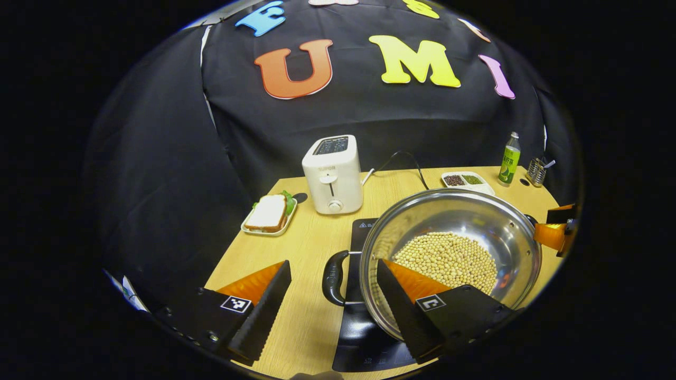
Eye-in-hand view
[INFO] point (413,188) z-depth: 44.8 centimetres.
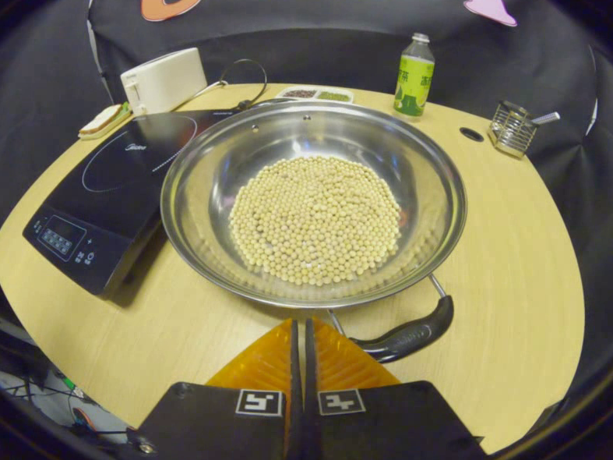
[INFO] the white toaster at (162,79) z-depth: 39.7 centimetres.
